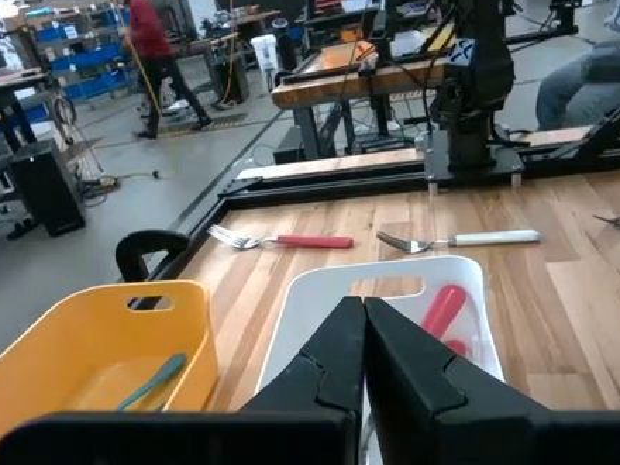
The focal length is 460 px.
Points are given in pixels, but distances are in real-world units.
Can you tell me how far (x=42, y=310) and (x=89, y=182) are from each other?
1.859 metres

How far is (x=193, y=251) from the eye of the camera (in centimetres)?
60.2

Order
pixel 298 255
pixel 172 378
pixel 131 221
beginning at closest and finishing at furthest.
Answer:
pixel 172 378
pixel 298 255
pixel 131 221

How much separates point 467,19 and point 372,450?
0.486m

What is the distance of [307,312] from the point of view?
351 millimetres

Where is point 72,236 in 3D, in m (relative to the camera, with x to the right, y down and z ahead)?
(-1.682, 0.026, 3.276)

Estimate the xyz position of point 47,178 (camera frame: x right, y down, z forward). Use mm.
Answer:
(-1874, -387, 3303)

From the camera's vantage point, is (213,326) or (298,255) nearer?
(213,326)

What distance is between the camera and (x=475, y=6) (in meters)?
0.518

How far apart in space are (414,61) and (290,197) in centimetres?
114.8

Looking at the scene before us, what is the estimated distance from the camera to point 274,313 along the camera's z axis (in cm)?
45.2

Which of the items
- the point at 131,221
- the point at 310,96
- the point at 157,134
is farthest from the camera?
the point at 157,134

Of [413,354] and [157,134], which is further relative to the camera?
[157,134]

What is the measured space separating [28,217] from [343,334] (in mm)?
4162

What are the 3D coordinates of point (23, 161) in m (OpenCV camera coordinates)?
(-2.004, -0.497, 3.241)

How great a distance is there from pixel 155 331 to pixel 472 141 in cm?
45.3

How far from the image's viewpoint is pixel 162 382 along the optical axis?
1.264 ft

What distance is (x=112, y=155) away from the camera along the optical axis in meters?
5.079

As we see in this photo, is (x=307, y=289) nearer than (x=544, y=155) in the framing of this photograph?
Yes

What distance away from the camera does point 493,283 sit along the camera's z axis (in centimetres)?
42.1

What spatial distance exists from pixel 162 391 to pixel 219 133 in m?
4.859

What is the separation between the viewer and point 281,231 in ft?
2.013

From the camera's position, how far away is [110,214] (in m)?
3.505
